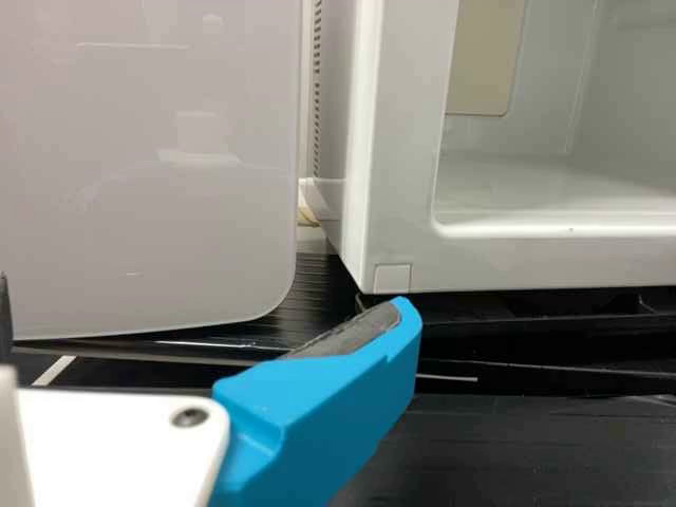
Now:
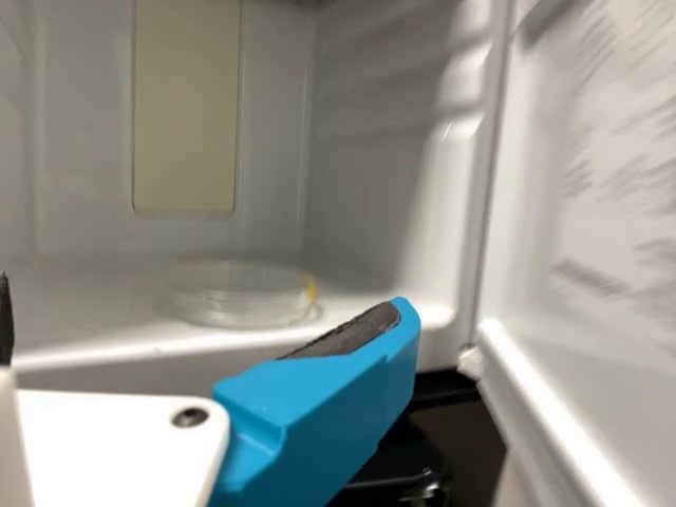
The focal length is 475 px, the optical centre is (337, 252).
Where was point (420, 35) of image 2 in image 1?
out of view
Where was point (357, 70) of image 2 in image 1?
out of view
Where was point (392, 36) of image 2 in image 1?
out of view
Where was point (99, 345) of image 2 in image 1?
[493, 217]
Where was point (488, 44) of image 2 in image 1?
out of view
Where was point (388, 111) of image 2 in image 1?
out of view
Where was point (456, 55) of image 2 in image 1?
out of view
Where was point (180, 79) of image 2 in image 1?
out of view
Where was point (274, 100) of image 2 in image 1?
out of view
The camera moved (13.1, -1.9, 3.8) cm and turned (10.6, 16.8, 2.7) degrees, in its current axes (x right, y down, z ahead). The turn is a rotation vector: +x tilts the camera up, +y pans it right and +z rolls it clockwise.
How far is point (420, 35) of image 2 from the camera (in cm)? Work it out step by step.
Match in image 1: out of view, so can't triangulate
Depth by eye ≈ 35.6 cm
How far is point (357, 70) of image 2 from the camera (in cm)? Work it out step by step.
Match in image 1: out of view, so can't triangulate
Depth by eye ≈ 44.2 cm
